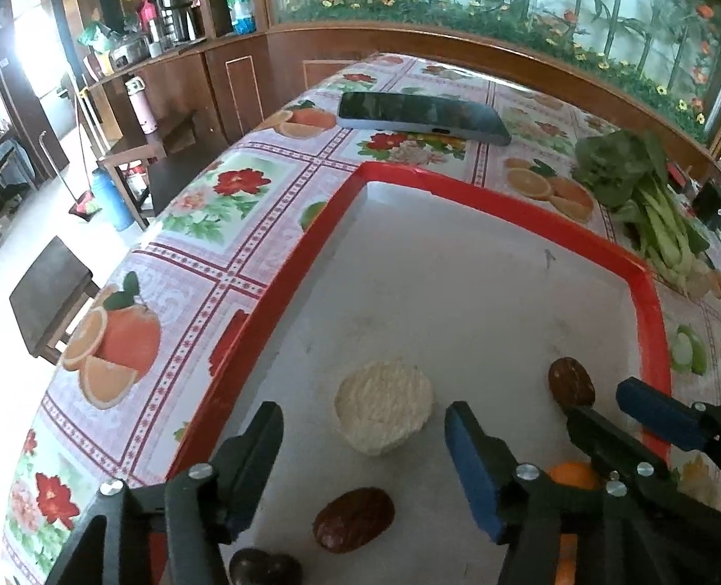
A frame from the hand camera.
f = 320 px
How far away does the pale round cake at (384, 408) sit from the point where this was shot?
[A] 10.5 centimetres
[B] 5.1 centimetres
[A] 10.5 centimetres
How far away does the orange at (573, 476) sit from the point where this was shot?
[A] 8.8 centimetres
[B] 18.5 centimetres
[A] 8.8 centimetres
How far away does point (164, 412) sit from the point where this was shot?
[A] 21.9 centimetres
[B] 12.5 centimetres
[C] 38.2 centimetres
[D] 66.7 centimetres
[B] 12.5 centimetres
How far away does the dark round fruit at (265, 576) sit from the point where this was shot?
[A] 2.6 centimetres
[B] 7.5 centimetres
[C] 1.5 centimetres
[D] 4.4 centimetres
[B] 7.5 centimetres
How far away does the red-rimmed tray at (284, 298) sit from the point where this was shot?
[A] 26.4 centimetres
[B] 14.4 centimetres
[B] 14.4 centimetres
How far away does point (488, 494) sit from the point where this was shot?
[A] 11.6 centimetres
[B] 6.6 centimetres
[B] 6.6 centimetres
What is the distance between the camera and point (606, 456)?
[A] 5.3 centimetres
[B] 8.1 centimetres
[B] 8.1 centimetres
Work out how far point (160, 515) is from the camera's viewpoint.
[A] 8.0 centimetres
[B] 5.6 centimetres
[B] 5.6 centimetres
